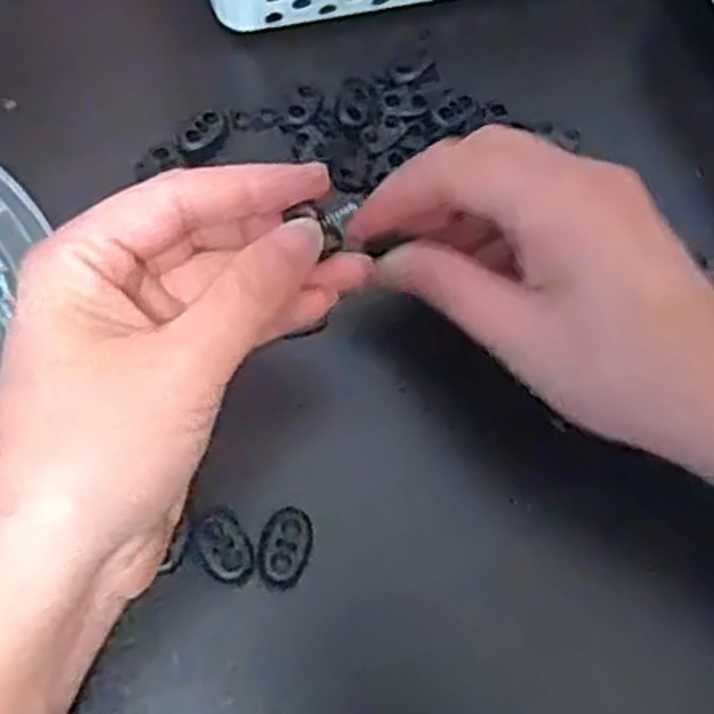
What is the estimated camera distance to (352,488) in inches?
14.02

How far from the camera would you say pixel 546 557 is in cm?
35.9

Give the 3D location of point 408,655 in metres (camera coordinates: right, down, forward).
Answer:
(0.017, 0.104, 0.352)

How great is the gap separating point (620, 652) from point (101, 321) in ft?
0.757

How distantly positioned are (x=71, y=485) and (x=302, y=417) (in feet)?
0.487

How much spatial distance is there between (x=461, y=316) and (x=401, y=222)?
1.33 inches

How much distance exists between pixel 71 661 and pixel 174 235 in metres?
0.104

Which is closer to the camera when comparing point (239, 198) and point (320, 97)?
point (239, 198)

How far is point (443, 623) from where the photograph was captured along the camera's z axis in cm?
35.7

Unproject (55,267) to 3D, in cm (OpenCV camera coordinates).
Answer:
(-7.6, -2.3, 22.3)

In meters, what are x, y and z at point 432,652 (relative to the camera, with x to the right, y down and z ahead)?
(0.026, 0.103, 0.354)

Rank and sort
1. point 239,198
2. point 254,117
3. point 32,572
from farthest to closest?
point 254,117 > point 239,198 > point 32,572

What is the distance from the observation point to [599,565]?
35.6 centimetres

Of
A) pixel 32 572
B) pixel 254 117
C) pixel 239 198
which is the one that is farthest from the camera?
pixel 254 117

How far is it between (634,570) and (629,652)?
2.7 cm

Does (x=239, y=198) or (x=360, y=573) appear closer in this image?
(x=239, y=198)

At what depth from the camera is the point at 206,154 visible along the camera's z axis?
1.102 feet

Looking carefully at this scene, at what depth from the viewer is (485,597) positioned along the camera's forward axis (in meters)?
0.359

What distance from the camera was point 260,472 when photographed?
0.344m

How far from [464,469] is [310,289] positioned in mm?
135

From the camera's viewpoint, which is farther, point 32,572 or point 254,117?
point 254,117

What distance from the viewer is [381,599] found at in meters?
0.354

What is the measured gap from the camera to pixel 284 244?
24.1cm
